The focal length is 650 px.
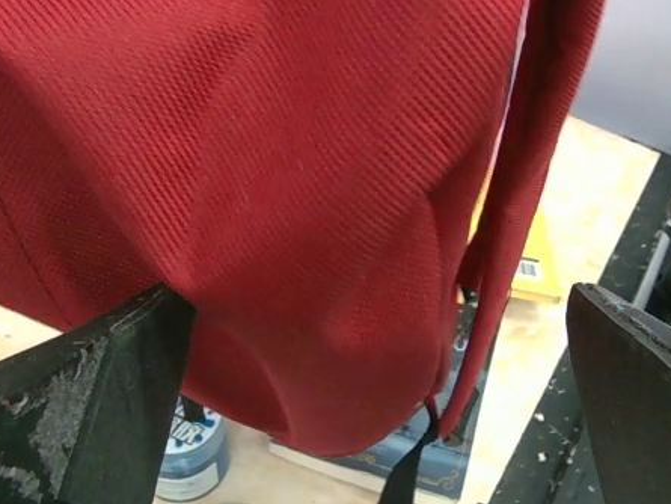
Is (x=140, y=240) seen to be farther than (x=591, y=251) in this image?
No

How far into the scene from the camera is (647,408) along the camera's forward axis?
101 mm

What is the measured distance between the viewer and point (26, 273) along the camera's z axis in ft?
0.442

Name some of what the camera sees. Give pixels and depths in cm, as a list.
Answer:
- small blue jar (192, 450): 43.7 cm

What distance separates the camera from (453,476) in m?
0.474

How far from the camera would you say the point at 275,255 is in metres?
0.117

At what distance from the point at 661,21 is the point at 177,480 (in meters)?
0.751

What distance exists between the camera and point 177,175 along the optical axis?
117 millimetres

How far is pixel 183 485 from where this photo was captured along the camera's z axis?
18.13 inches

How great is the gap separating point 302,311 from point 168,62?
0.165ft

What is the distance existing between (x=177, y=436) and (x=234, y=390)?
306 mm

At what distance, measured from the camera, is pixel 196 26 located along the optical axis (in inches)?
4.34

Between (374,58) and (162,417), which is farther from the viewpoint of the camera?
(162,417)

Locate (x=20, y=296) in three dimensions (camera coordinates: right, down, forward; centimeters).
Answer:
(-6.6, 0.9, 14.0)

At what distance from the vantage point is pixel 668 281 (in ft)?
2.024

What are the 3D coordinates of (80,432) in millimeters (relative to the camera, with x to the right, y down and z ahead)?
(-37, 26, 99)

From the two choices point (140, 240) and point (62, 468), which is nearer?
point (62, 468)

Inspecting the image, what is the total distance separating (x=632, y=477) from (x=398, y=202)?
61 millimetres
